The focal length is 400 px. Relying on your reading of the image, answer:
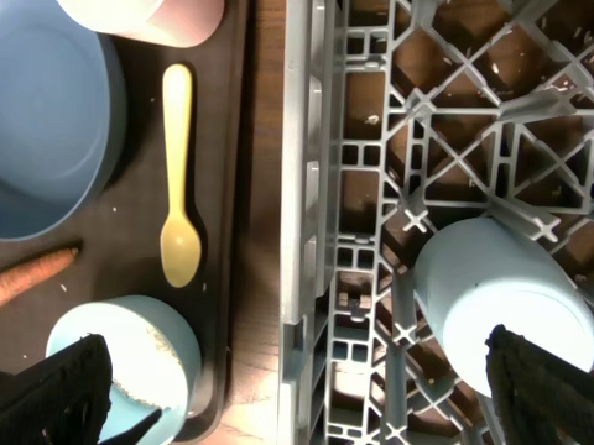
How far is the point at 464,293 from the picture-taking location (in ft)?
0.546

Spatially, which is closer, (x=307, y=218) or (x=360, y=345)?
(x=307, y=218)

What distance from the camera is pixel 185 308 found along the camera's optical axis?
31.5 centimetres

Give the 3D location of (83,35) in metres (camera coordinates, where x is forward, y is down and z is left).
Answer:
(0.287, -0.137, 0.155)

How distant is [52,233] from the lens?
0.331 m

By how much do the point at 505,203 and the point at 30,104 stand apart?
0.346 metres

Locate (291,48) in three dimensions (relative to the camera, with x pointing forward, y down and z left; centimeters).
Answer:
(16.8, -7.3, 0.2)

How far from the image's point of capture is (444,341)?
17.3 cm

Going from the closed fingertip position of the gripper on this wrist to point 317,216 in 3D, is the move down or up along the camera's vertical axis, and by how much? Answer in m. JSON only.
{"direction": "up", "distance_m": 0.037}

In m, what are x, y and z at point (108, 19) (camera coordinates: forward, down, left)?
(0.201, -0.104, 0.096)

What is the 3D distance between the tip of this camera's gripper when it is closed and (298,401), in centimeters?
12.7

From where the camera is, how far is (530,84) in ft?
0.775

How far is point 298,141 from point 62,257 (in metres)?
0.244

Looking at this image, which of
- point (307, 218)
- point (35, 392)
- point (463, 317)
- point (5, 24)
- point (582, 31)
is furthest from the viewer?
point (5, 24)

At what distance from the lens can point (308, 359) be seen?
0.223 meters

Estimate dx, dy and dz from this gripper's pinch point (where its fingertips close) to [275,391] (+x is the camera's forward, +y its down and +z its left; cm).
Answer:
(21.9, 9.8, 1.5)

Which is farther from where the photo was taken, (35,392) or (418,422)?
(418,422)

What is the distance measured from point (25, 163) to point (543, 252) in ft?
1.216

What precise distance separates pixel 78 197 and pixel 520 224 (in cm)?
29.7

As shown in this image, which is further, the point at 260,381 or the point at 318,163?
the point at 260,381

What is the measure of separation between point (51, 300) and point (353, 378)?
26.5 centimetres

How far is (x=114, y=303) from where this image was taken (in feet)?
0.911

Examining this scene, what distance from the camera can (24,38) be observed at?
11.92 inches

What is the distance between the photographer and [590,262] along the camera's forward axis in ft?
0.815

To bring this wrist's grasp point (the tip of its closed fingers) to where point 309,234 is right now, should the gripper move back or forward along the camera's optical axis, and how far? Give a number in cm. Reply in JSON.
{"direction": "forward", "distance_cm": 10.7}

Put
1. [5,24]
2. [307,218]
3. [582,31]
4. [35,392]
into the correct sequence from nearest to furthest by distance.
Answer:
1. [35,392]
2. [307,218]
3. [582,31]
4. [5,24]

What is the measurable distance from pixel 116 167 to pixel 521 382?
30.1 centimetres
